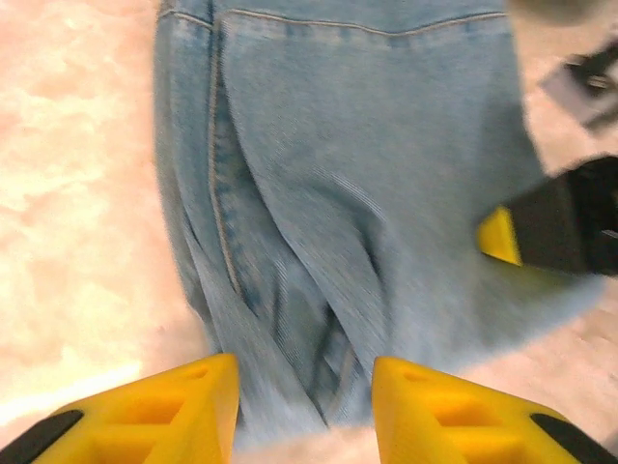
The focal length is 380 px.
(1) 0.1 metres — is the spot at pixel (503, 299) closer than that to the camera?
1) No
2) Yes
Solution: 1
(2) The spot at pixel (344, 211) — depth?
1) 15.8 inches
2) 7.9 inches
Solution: 2
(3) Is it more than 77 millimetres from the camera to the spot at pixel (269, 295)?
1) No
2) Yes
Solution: 2
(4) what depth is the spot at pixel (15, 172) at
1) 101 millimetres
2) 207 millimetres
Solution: 2
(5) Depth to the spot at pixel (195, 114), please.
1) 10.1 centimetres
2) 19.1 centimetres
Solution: 2
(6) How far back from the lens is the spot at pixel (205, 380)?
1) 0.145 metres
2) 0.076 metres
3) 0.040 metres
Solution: 2
